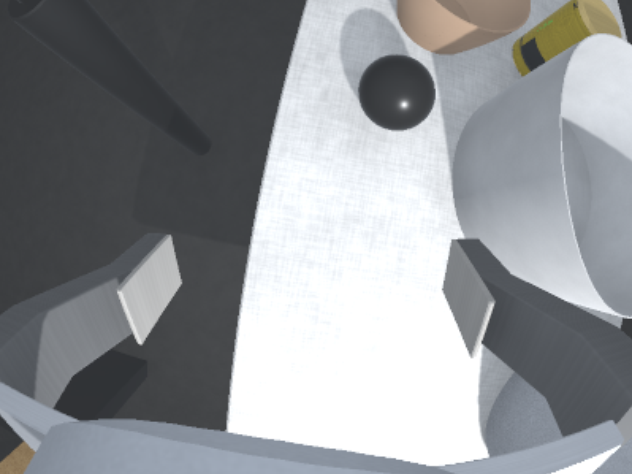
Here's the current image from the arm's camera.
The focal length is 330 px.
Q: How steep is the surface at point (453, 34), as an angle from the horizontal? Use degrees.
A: 79 degrees
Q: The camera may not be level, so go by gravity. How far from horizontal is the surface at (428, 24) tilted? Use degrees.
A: 78 degrees
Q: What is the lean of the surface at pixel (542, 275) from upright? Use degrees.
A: 2 degrees
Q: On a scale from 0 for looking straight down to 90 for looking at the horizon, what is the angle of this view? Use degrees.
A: 6 degrees
